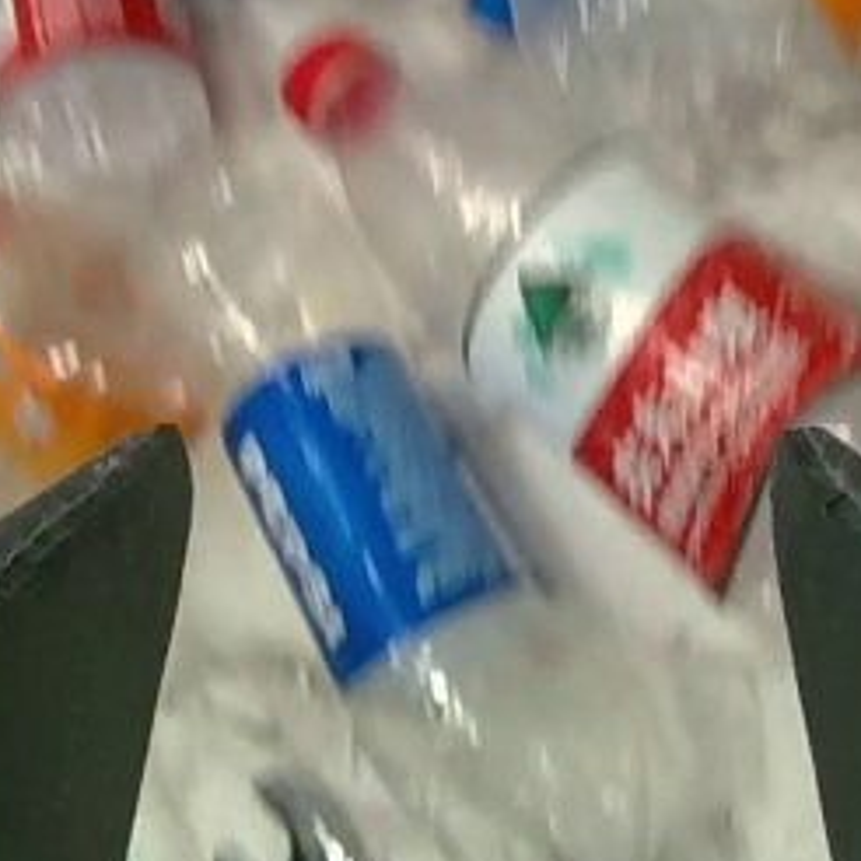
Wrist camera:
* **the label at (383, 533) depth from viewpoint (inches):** 13
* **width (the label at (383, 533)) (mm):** 49
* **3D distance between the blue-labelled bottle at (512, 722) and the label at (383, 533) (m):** 0.07
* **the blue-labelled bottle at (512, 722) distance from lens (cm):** 36
